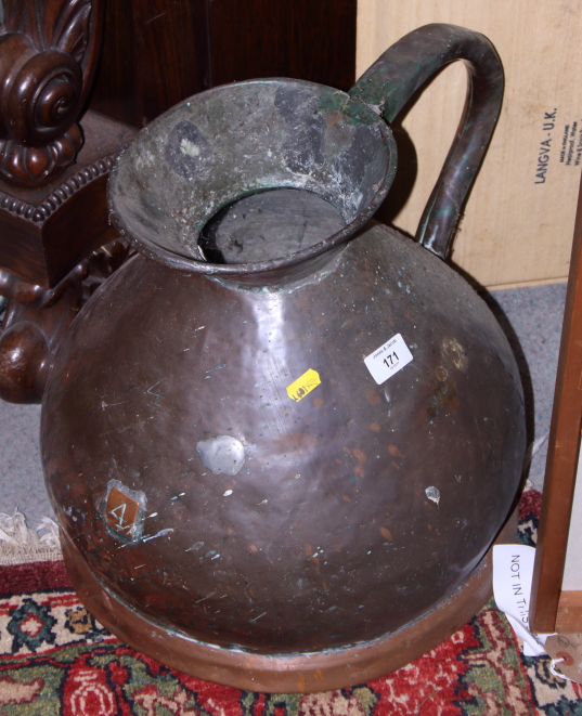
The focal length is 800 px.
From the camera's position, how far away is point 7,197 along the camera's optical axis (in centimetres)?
129

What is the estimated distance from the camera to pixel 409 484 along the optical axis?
2.90ft

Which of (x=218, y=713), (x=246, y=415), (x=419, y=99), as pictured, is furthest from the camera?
(x=419, y=99)

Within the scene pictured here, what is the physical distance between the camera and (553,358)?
1.62 meters

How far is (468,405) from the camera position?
928mm

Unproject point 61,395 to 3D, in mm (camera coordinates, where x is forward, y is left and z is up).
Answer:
(989, 283, -47)

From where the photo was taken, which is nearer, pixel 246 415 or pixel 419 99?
pixel 246 415

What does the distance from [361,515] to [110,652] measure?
54cm

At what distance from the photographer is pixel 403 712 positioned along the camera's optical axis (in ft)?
3.66

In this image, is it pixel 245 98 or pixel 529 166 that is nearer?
pixel 245 98

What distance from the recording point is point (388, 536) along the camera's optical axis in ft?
2.91

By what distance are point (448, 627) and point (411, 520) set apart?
0.32m

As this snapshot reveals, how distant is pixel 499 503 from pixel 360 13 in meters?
0.81

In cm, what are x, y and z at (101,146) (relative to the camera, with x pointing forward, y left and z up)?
(138, 33, 36)

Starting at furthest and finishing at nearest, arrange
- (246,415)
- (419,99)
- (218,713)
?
(419,99), (218,713), (246,415)

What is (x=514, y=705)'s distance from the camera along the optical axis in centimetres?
112

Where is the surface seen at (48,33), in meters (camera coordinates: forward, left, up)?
(1.22, 0.37, 0.50)

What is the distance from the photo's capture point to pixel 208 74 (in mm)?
1325

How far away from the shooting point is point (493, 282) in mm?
1721

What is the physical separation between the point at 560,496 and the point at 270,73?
831 mm

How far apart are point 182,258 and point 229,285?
0.10 metres

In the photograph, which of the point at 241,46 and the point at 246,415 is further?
the point at 241,46

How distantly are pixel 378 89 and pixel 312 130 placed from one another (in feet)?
0.29
